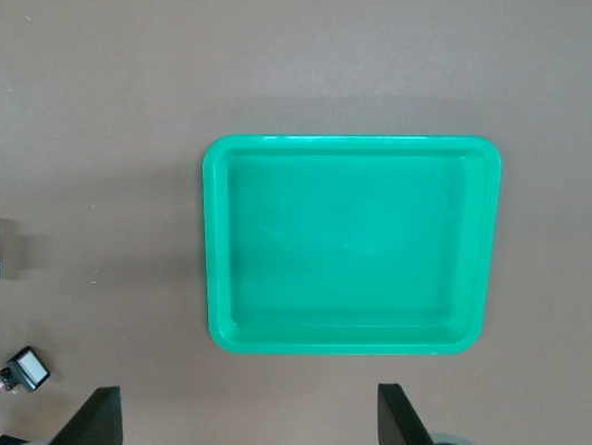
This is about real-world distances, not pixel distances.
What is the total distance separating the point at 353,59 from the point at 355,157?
0.350 feet

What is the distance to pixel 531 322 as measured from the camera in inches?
22.05

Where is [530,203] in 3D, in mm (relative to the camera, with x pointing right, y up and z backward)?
(278, 22, -526)

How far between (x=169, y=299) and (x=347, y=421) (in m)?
0.291

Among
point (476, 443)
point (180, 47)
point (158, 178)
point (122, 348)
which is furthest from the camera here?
point (476, 443)

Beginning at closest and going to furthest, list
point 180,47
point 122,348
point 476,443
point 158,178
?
point 180,47 < point 158,178 < point 122,348 < point 476,443

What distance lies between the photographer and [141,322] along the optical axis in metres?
0.548

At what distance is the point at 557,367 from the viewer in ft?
1.888

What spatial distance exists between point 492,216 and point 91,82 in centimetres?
47.7

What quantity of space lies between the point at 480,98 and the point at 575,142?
0.410 ft

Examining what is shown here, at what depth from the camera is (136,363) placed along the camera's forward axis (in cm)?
56.0

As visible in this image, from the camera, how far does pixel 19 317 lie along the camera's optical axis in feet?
1.780

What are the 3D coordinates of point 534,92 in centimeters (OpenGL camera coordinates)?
(26.5, 14.5, -49.8)

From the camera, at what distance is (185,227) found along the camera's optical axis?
52.1 cm

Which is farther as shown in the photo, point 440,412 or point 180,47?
point 440,412

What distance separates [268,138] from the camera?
48.3 centimetres

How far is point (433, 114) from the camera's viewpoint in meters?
0.500

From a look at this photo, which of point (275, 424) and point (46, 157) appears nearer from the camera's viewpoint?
point (46, 157)

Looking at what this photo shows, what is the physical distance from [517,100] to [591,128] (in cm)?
9.4

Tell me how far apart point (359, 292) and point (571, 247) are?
0.860 feet

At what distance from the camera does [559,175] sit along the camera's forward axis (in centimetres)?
51.9

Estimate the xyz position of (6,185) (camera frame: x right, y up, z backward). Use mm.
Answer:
(-347, 45, -505)

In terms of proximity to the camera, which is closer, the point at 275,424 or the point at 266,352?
the point at 266,352
